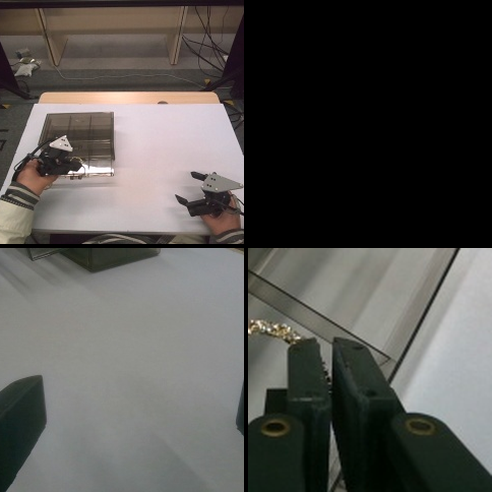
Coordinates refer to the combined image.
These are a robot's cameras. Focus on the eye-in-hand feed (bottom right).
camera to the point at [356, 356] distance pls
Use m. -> 0.097m
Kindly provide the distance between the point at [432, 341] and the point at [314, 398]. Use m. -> 0.122m
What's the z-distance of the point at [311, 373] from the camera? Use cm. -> 8.8cm
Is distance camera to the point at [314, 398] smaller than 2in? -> no
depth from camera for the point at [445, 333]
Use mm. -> 194mm
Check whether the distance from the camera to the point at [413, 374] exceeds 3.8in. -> yes
